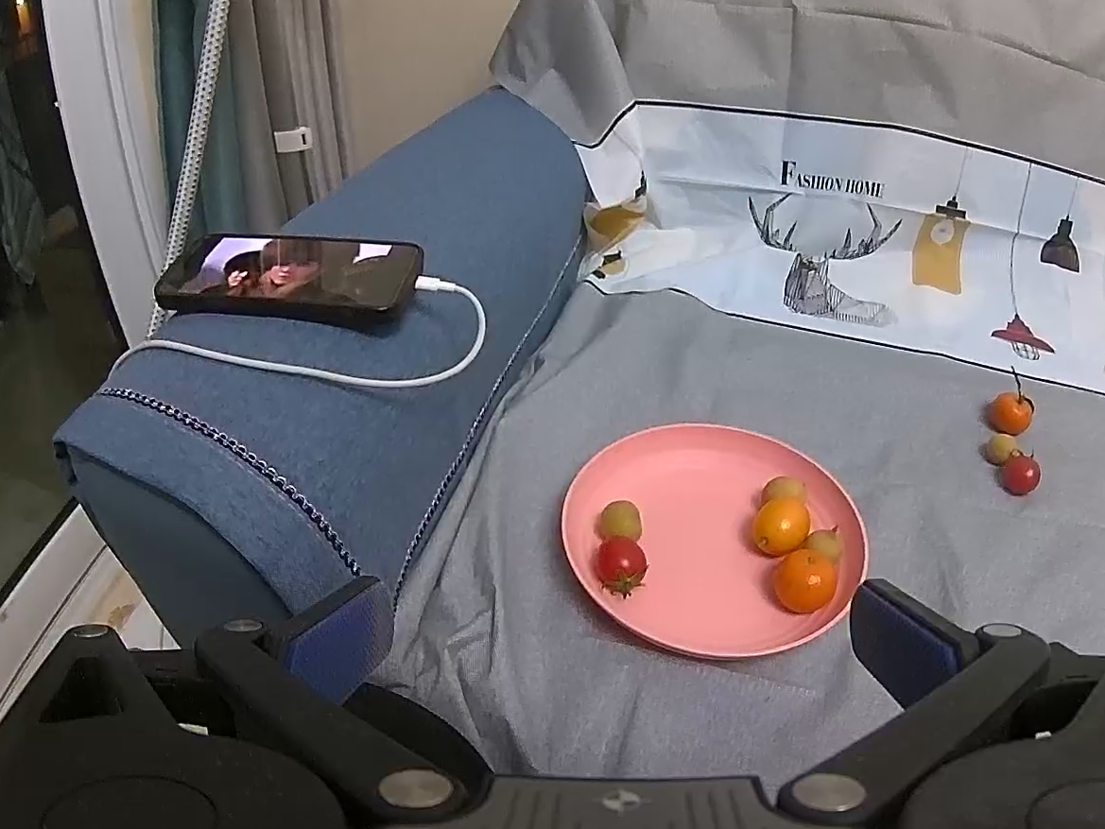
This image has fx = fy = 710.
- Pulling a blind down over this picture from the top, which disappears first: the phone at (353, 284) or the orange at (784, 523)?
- The phone.
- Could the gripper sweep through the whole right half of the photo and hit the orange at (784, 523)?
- Yes.
